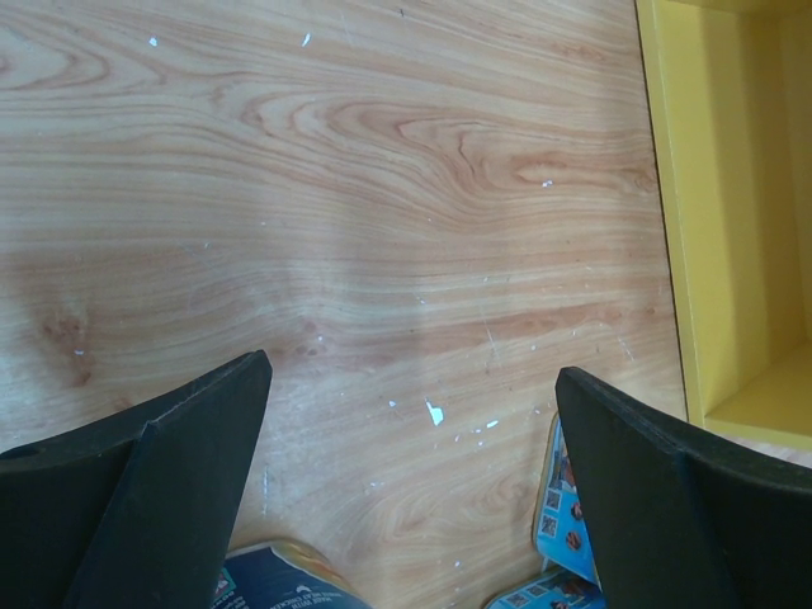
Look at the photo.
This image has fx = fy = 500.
how far to the can at (277, 574) from the fingertips
Measure in centimetres. Just the number.
10.0
